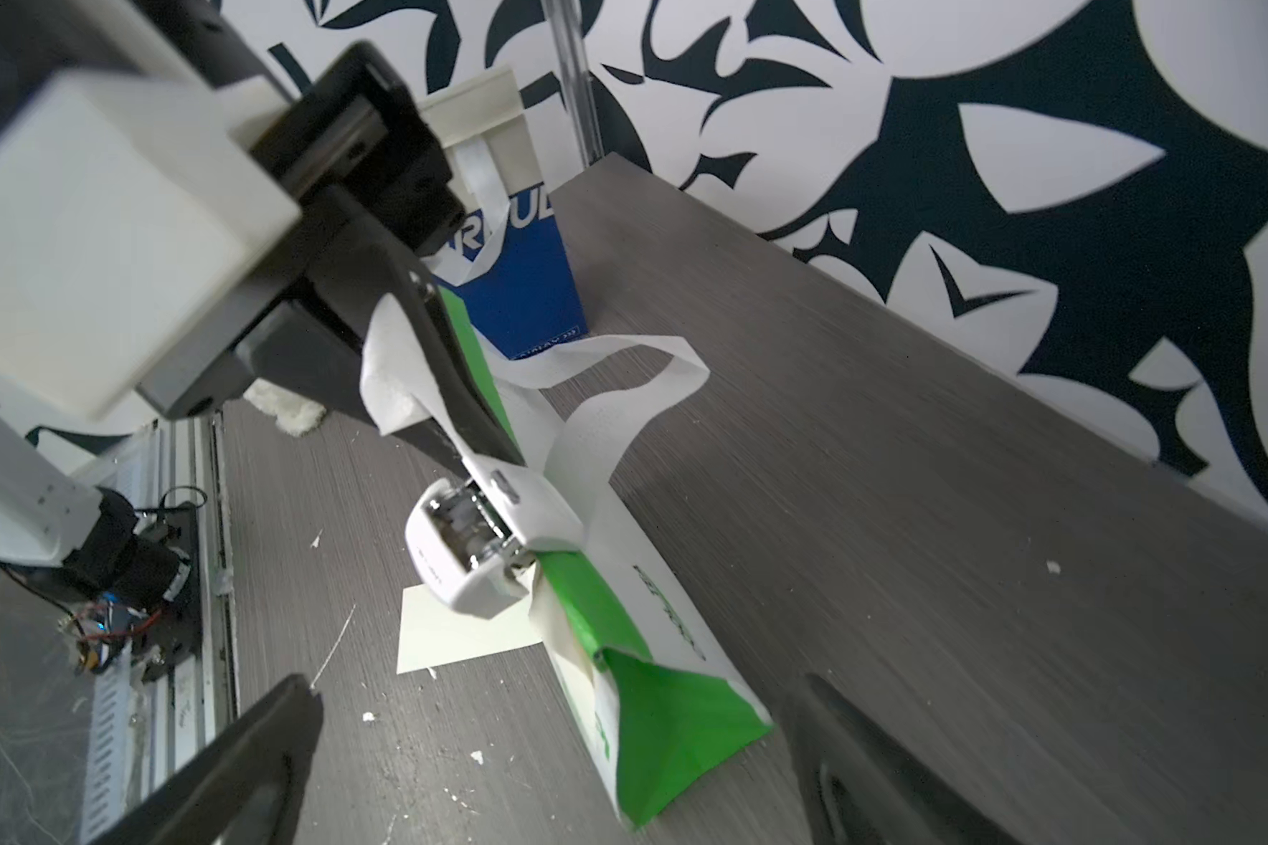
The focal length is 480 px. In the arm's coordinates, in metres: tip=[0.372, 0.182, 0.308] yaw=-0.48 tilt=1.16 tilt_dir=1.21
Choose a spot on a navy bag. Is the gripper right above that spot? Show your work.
Navy bag: at (520, 295)
Spot straight below the gripper: (679, 798)
Offset right in the picture: about -0.099 m
Offset up in the picture: about 0.379 m
Picture right, in the arm's axes = (cos(yaw), sin(yaw)) = (cos(-0.48), sin(-0.48)) = (0.887, -0.462)
Picture up, in the arm's axes = (-sin(yaw), cos(yaw)) = (0.462, 0.887)
Move = offset right * picture right + offset up * picture up = -0.099 * (0.887, -0.462) + 0.379 * (0.462, 0.887) = (0.087, 0.382) m
Goal = tip + move = (0.372, 0.182) + (0.087, 0.382) = (0.459, 0.564) m
Length of the move = sqrt(0.087^2 + 0.382^2) = 0.392 m
Lined up (within 0.02 m)? 0.392 >= 0.02, so no
